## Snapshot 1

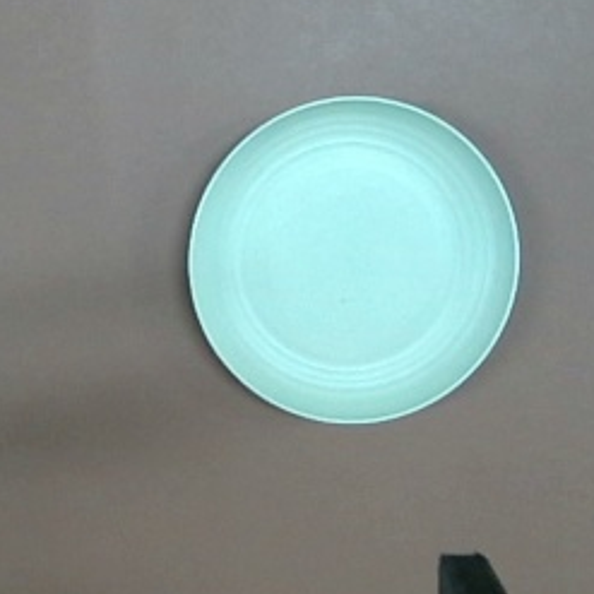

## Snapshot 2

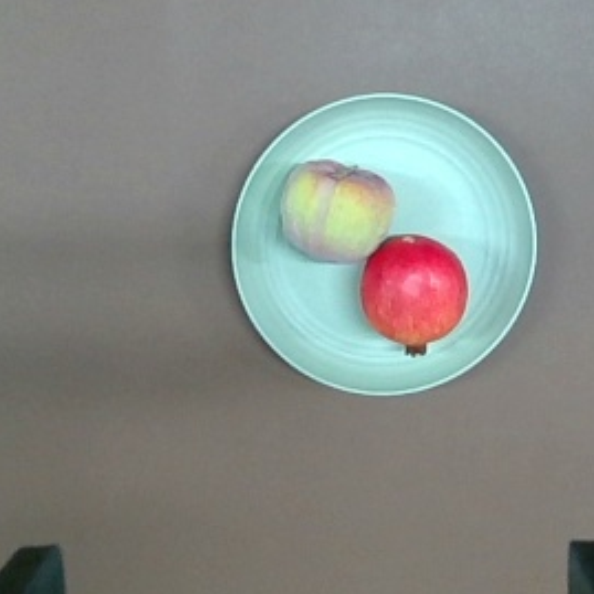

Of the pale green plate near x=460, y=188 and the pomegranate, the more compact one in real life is the pomegranate.
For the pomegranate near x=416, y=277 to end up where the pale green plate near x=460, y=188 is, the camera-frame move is 4 centimetres right, 6 centimetres up and 5 centimetres forward.
